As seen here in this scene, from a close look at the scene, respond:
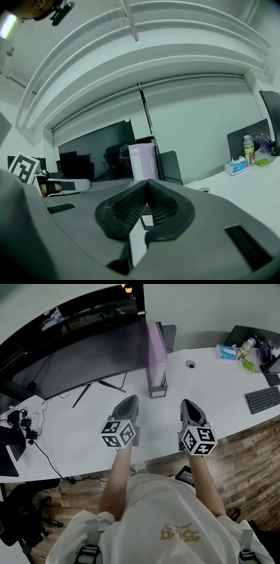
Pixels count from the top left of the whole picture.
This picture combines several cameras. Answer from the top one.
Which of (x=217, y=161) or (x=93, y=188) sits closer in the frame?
(x=93, y=188)

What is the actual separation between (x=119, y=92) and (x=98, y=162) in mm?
827

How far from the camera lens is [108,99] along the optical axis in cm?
93.2

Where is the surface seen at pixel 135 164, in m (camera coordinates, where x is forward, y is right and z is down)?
(0.247, -0.015, 0.076)

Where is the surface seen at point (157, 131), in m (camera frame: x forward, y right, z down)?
(0.784, 0.166, -0.088)

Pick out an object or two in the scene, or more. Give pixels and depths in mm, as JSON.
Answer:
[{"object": "folder", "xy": [142, 162], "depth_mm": 261}]

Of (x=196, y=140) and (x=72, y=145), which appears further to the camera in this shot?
(x=196, y=140)

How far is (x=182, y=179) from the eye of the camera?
689 millimetres

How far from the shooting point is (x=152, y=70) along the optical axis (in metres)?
0.683

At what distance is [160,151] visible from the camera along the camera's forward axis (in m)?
0.763

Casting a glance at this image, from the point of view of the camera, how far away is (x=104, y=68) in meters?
0.714

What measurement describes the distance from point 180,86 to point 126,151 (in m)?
0.905

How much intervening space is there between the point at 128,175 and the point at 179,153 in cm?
54.6

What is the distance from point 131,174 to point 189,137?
25.09 inches

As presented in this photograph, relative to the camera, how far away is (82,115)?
1.031 m

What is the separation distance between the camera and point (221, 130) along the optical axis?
61.7 cm

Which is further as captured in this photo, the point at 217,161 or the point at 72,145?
the point at 217,161

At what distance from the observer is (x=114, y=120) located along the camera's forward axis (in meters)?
0.902
